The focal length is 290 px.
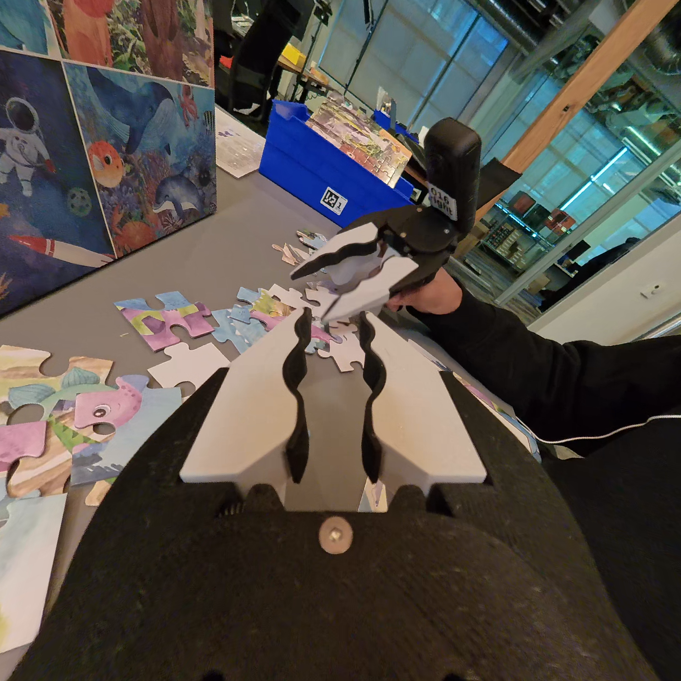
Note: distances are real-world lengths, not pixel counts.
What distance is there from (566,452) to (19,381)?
53.7 cm

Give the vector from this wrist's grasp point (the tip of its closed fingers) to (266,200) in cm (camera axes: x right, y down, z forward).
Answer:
(-11.1, -19.5, 27.5)

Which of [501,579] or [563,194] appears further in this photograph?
[563,194]

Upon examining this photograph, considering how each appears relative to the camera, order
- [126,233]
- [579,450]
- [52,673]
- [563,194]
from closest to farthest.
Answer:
1. [52,673]
2. [126,233]
3. [579,450]
4. [563,194]

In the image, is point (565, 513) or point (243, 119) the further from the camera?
point (243, 119)

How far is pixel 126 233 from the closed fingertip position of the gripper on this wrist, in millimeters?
186

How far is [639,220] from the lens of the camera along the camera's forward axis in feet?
11.78

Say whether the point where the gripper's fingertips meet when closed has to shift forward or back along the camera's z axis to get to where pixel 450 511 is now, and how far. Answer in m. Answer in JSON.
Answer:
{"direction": "back", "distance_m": 0.094}

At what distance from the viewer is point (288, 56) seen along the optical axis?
10.426 ft

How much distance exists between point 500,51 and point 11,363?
7.39m

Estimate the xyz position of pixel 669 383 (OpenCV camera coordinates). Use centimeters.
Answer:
(35.1, 4.6, 30.5)

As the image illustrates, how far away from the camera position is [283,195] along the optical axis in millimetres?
473

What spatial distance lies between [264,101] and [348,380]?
2592 millimetres

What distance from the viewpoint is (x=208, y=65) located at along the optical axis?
247 mm

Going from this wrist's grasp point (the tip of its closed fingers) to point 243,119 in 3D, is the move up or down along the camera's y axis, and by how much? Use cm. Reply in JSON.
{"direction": "up", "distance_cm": 150.1}

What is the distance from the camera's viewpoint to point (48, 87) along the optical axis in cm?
14.4

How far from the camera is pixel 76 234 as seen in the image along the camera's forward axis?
179 mm

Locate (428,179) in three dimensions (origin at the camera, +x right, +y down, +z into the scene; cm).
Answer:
(8.2, -14.9, 26.5)

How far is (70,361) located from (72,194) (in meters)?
0.10

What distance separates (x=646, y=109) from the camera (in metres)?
3.61

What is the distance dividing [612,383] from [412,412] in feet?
1.33

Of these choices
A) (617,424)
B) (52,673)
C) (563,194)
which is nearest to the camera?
(52,673)

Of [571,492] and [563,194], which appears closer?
[571,492]

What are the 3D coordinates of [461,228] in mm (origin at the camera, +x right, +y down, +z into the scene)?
(121, -112, 286)

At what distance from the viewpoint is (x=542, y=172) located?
4.95 metres

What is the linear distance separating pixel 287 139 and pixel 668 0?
119.28 inches

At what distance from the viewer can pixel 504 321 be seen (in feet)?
1.26
